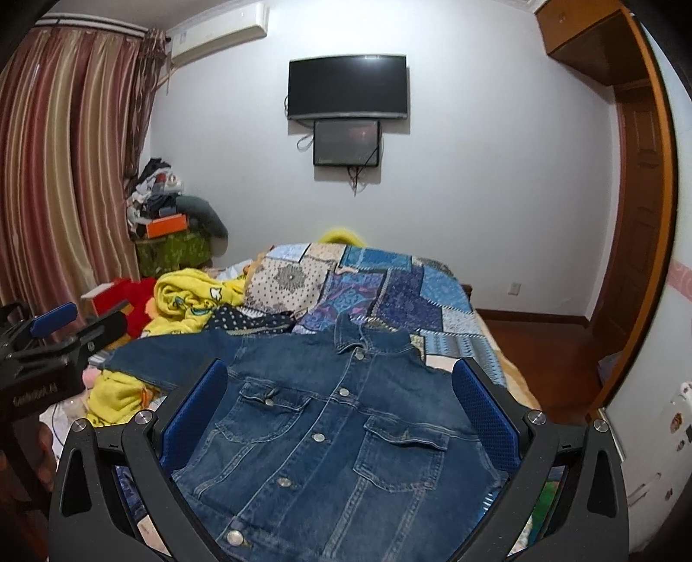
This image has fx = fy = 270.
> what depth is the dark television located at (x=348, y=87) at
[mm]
1252 millimetres
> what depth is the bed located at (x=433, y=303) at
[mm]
802 millimetres
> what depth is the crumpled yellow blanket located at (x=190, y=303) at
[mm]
653 millimetres
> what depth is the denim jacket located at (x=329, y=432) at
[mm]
348 millimetres
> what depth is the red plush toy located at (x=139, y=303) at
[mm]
654 millimetres
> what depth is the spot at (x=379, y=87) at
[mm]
1220 millimetres
